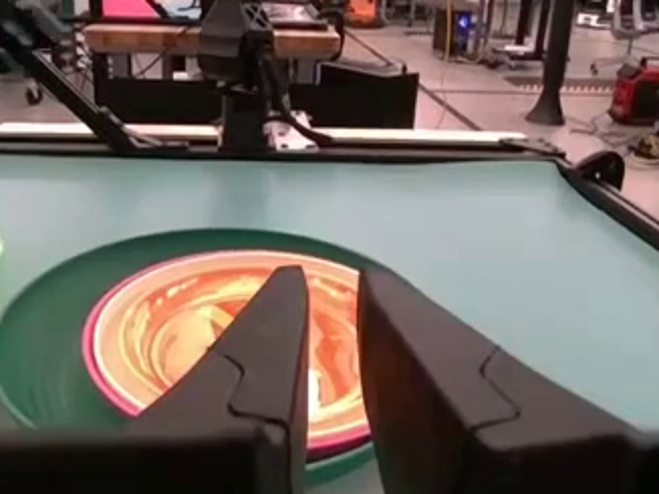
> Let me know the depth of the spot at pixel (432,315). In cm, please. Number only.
8.8
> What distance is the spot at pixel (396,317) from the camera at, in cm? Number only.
8.8
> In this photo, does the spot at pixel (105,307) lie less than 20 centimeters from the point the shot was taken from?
nope
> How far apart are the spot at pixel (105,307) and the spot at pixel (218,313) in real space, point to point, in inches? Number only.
2.7
